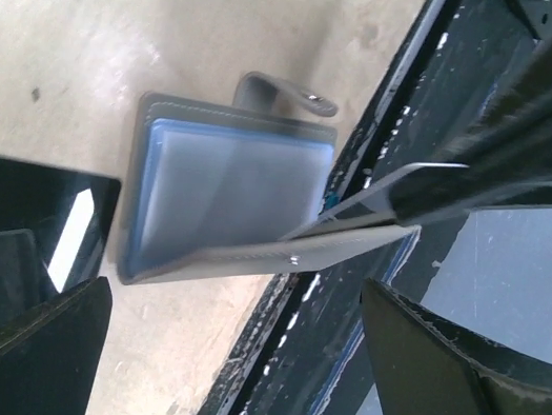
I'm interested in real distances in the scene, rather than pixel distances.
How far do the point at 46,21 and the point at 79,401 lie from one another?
120 mm

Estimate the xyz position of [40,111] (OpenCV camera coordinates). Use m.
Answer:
(-0.083, -0.034, 0.156)

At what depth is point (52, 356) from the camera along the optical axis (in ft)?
0.333

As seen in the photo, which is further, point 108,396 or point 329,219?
point 108,396

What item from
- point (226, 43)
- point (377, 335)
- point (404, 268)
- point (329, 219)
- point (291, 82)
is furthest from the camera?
point (404, 268)

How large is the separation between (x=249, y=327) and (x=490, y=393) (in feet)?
0.645

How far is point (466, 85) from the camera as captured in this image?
28.3cm

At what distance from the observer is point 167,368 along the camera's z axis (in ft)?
0.756

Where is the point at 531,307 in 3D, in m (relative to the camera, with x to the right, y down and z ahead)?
(0.259, 0.101, 0.464)

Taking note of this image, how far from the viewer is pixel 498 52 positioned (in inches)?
11.39

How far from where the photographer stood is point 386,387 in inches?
4.69

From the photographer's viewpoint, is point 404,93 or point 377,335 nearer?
point 377,335

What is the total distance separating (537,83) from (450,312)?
0.289 meters

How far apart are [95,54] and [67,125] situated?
0.028 meters

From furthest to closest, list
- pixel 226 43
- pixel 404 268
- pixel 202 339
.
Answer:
pixel 404 268, pixel 202 339, pixel 226 43

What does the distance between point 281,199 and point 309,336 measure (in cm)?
10.7

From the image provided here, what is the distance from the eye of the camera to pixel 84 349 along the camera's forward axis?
0.121 m

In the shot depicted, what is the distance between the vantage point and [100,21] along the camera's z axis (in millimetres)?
157

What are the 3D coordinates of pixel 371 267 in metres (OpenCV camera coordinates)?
(0.061, 0.038, 0.291)

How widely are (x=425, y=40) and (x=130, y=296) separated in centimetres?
20.7

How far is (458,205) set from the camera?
0.136m

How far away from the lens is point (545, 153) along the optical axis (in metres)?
0.113

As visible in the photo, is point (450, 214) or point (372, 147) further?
point (372, 147)
